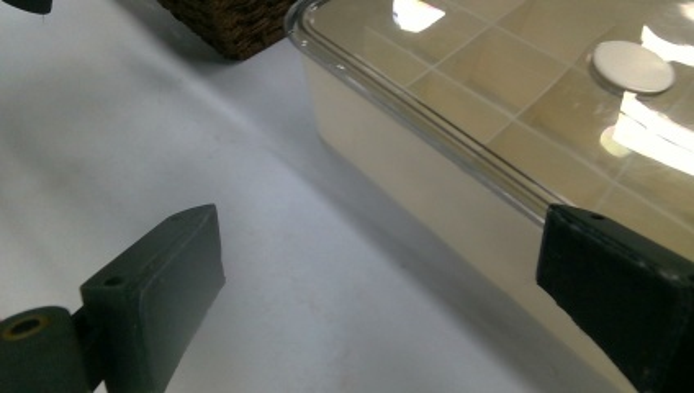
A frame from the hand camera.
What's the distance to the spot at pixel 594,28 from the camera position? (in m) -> 0.245 metres, roughly.
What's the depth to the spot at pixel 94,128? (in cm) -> The depth is 25.4 centimetres.
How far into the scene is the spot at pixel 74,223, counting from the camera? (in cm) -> 21.6 centimetres.
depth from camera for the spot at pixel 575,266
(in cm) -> About 7.8 centimetres.
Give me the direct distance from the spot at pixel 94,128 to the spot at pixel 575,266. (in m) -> About 0.298 metres.
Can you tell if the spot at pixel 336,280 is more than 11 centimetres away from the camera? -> Yes.
